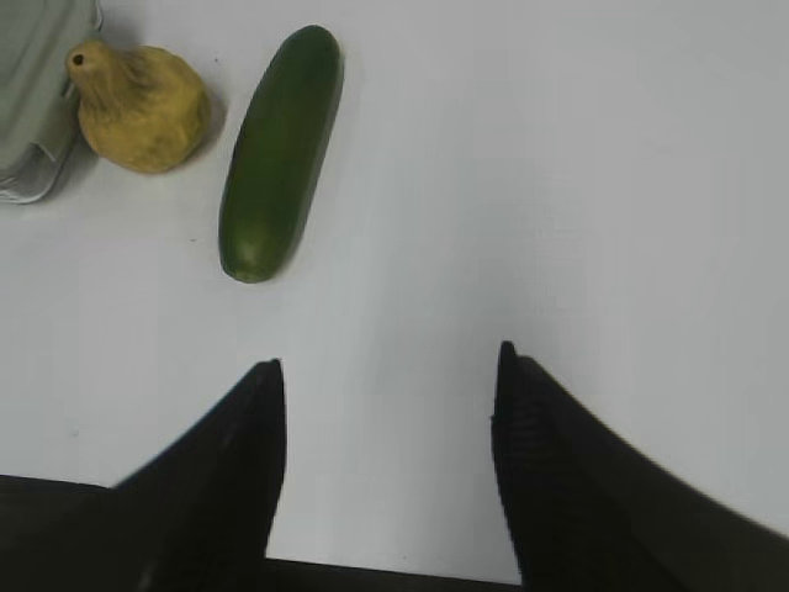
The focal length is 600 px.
> Find the left/right offset of the cucumber at [286, 128] relative to the tips of the gripper.
A) left: 5.7 cm B) right: 5.7 cm
A
> Relative to my fingertips, how far to the side is the pear at [143, 101]?
A) left: 13.2 cm B) right: 13.2 cm
A
> tcp to the cucumber at [286, 128] along the approach axis, how far
A) 13.1 cm B) 53.8 cm C) 26.5 cm
C
> I want to know how far the pear at [143, 101] is from the camera.
A) 56.4 cm B) 94.5 cm C) 158.1 cm D) 33.7 cm
D
